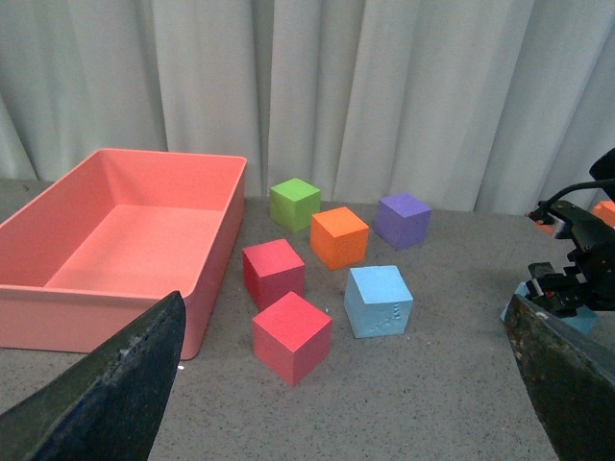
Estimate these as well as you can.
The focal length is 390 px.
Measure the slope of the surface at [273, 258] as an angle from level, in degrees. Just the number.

1

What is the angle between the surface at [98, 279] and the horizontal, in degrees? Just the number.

1

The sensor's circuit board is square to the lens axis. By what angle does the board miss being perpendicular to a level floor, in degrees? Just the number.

32

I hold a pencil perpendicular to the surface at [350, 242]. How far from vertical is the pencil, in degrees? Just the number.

89

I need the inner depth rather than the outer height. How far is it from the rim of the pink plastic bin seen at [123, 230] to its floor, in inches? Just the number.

4

